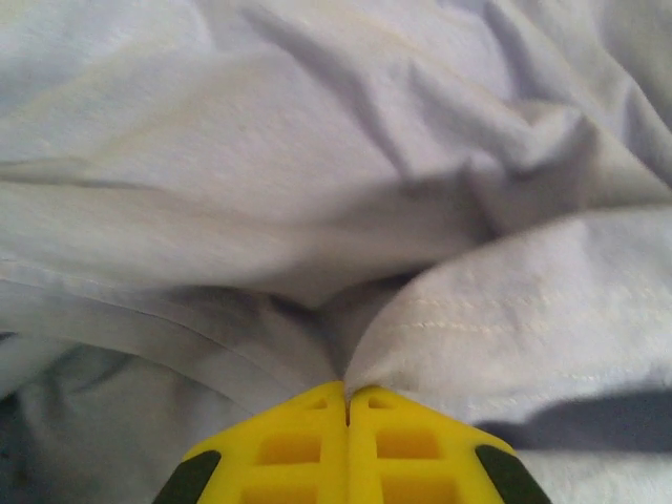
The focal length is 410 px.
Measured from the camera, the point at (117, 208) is 0.13 metres away.
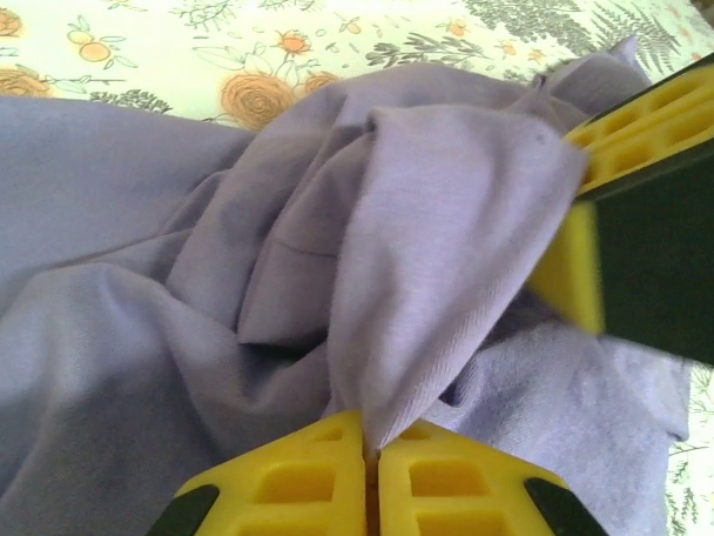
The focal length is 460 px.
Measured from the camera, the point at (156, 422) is 0.13 metres away.
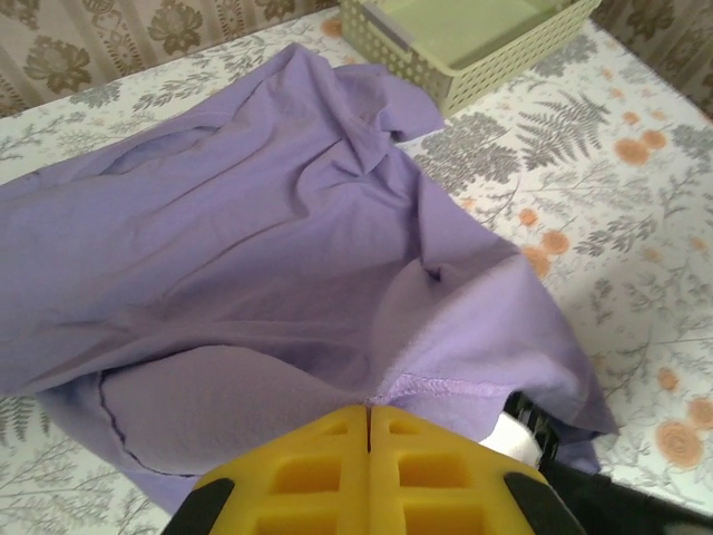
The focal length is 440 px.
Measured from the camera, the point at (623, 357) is 0.41 metres away.
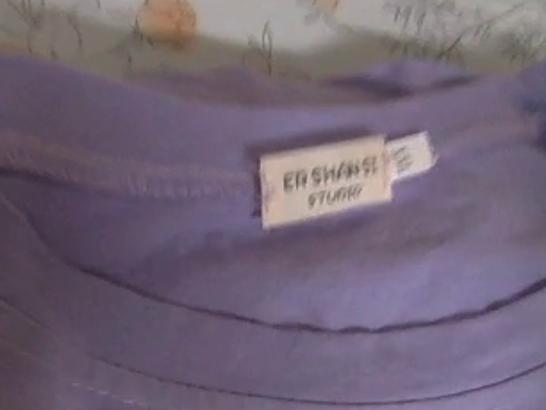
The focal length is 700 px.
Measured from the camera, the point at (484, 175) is 0.20 metres away.
